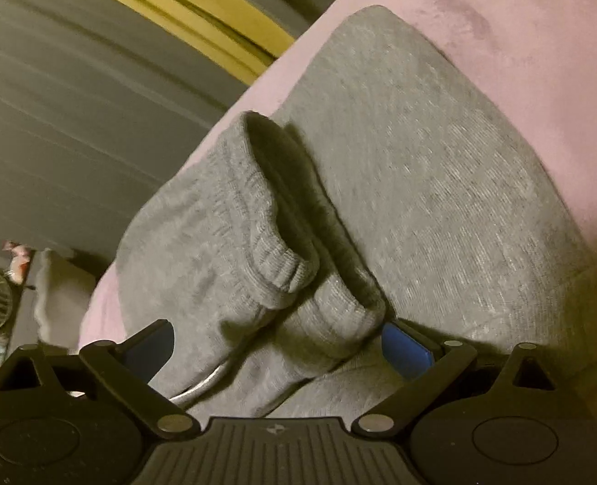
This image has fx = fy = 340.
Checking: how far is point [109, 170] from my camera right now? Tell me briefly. Around 49 inches.
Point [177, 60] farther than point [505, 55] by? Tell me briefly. It's 32 inches farther away.
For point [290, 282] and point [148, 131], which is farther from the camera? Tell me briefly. My answer is point [148, 131].
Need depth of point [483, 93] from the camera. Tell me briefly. I'd say 6 inches.
